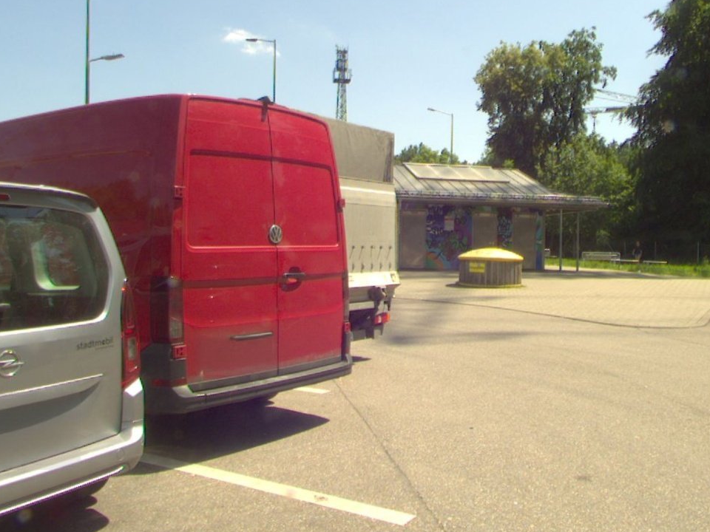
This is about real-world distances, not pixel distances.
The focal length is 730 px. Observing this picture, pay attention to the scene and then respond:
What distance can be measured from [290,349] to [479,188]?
2468 centimetres

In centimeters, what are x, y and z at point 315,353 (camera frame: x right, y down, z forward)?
(-31, 67, 590)

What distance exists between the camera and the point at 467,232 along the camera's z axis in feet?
97.0

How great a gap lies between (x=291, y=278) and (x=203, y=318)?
2.81ft

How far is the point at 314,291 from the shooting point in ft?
19.3

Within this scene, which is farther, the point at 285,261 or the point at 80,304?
the point at 285,261

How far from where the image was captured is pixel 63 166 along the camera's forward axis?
19.0 ft

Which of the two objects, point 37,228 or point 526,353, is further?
point 526,353

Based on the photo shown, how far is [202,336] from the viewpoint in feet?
16.6

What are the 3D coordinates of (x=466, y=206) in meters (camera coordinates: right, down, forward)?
(4.58, -2.33, 29.48)

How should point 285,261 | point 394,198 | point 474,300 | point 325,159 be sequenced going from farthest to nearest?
point 474,300
point 394,198
point 325,159
point 285,261

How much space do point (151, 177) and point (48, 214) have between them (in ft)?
4.62

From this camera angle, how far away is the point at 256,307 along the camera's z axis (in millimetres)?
5431

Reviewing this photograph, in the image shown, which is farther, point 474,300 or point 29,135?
point 474,300

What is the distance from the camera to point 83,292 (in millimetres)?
4024

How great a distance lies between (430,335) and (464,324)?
1.67m

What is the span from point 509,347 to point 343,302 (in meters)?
4.88

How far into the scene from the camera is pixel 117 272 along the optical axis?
404 cm

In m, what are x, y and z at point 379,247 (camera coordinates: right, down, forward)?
(0.32, -0.22, 9.26)

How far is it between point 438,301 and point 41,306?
14.5m

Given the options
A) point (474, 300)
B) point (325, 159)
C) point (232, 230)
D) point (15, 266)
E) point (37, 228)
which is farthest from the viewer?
point (474, 300)

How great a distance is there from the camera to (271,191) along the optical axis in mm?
5583

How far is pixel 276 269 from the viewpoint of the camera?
5.54 meters
